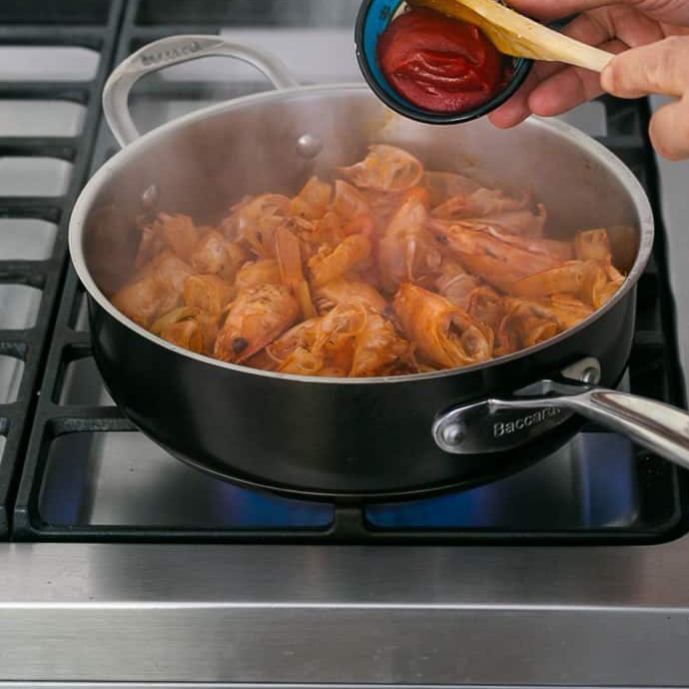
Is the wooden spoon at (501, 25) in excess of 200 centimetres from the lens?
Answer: Nope
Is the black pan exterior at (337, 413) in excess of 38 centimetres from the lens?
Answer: Yep
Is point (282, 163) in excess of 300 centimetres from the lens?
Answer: Nope
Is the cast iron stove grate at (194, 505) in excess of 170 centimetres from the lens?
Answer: Nope
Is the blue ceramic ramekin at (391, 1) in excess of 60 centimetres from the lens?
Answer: Yep
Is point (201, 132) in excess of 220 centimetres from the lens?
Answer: Nope
